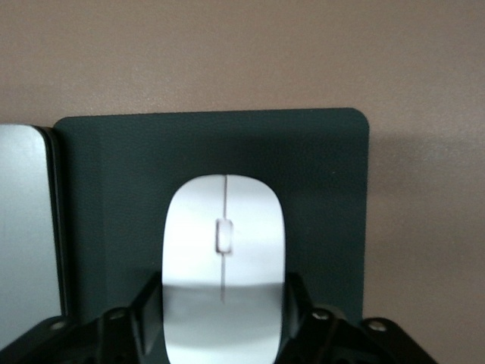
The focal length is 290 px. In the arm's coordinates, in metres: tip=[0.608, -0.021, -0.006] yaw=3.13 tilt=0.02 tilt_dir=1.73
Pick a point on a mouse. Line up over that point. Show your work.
Mouse: at (223, 254)
Where the gripper would land: (226, 296)
Error right in the picture ≈ 0.001 m
Error up in the picture ≈ 0.033 m
Picture right, in the arm's axes = (cos(yaw), sin(yaw)) = (cos(3.13), sin(3.13)) = (-1.000, 0.012)
Picture up, in the arm's axes = (-sin(yaw), cos(yaw)) = (-0.012, -1.000)
Move = error right × picture right + error up × picture up = 0.001 × (-1.000, 0.012) + 0.033 × (-0.012, -1.000) = (-0.001, -0.033) m
Target = tip + move = (0.608, -0.021) + (-0.001, -0.033) = (0.607, -0.054) m
Length of the move = √((-0.001)² + (-0.033)²) = 0.033 m
Lined up before the move (within 0.02 m)? 0.033 ≥ 0.02, so no
